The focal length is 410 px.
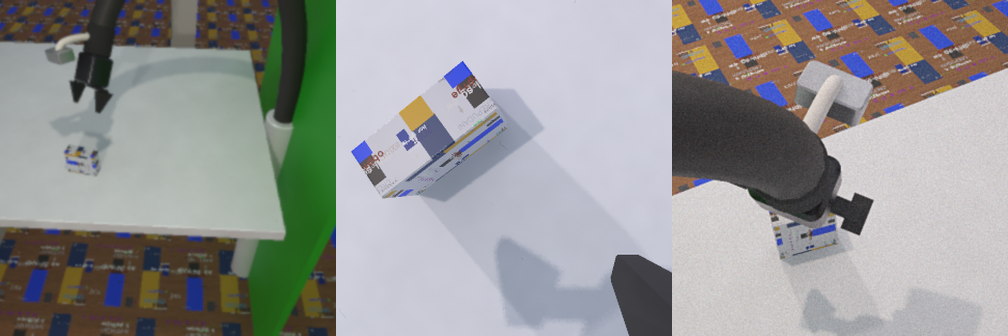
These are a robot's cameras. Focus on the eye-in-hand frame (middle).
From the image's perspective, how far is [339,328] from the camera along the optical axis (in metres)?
0.255

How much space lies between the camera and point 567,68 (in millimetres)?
246

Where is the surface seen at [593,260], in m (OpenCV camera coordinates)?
(0.049, 0.052, 0.241)

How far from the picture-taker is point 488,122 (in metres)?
0.200

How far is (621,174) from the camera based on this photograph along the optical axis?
24.2 cm

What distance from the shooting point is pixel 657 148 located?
24.0 cm

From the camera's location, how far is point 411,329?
250mm

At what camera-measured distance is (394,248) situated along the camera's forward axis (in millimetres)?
253

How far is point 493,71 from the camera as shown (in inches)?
9.87

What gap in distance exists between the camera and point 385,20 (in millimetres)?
259
